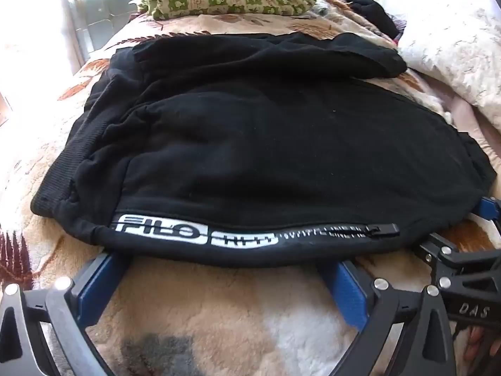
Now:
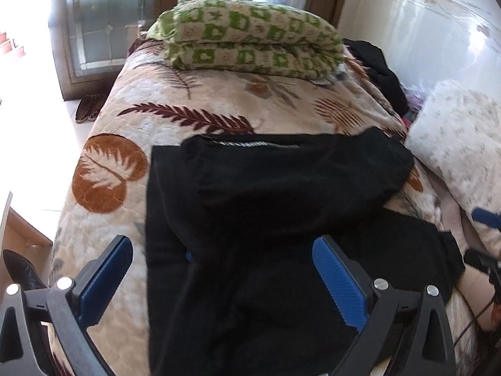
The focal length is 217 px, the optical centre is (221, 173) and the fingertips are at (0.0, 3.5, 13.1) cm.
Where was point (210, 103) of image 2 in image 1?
[178, 28]
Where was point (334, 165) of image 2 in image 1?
[295, 44]
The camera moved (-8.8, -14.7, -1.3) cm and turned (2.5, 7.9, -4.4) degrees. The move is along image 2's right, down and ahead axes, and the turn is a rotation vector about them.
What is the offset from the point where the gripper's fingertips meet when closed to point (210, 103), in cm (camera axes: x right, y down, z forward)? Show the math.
Same point in image 1: (178, 28)
Lens distortion: too large to triangulate
Depth by eye ≈ 34.7 cm
Right of the camera ≈ -1.9 cm
Down from the camera ≈ -11.6 cm
Offset = (right, down, depth) - fingertips = (-1.9, -11.6, 34.7) - (0.0, 3.5, 13.1) = (-1.9, -15.1, 21.6) cm
Would closing now pinch that exact spot? no
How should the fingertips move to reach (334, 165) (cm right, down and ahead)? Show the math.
Same point in image 1: (295, 44)
Lens distortion: too large to triangulate
Depth by eye ≈ 27.7 cm
Right of the camera ≈ 16.0 cm
Down from the camera ≈ -1.2 cm
Offset = (right, down, depth) - fingertips = (16.0, -1.2, 27.7) - (0.0, 3.5, 13.1) = (16.0, -4.7, 14.6) cm
Would closing now pinch that exact spot? no
